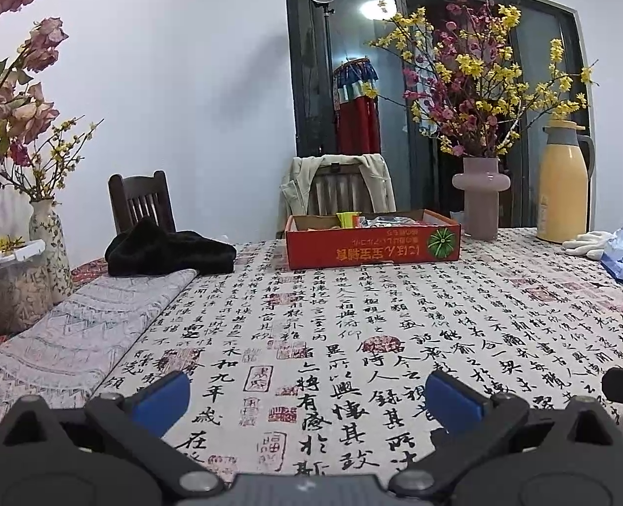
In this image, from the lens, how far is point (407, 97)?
77.5 cm

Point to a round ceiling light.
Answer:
[375, 6]

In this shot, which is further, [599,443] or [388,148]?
[388,148]

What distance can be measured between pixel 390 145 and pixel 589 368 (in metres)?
2.237

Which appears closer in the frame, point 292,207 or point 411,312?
point 411,312

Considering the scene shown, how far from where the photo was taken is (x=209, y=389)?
11.69 inches

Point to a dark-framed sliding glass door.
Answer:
[395,136]

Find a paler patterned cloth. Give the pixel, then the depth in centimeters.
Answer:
(62, 330), 39.7 centimeters

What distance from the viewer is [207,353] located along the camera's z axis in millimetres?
363

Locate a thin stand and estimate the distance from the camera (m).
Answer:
[328,54], 1.957 m

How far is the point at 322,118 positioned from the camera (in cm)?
215.5

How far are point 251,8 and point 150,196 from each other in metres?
1.467

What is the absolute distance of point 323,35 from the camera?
2029 millimetres

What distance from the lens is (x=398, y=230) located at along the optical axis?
2.076 ft

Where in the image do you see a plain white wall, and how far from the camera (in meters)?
(176, 84), 1.600 meters

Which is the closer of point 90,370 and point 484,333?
point 90,370

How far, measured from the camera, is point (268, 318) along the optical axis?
0.448m

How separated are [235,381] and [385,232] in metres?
0.408

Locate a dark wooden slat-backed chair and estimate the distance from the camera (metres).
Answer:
[141, 199], 1.174 metres

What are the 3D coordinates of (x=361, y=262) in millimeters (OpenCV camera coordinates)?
(88, 16, 649)

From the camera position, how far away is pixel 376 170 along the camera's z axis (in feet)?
5.208

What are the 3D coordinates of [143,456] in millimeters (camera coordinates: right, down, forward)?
(-34, 40, 60)

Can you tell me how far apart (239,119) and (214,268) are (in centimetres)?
159.0
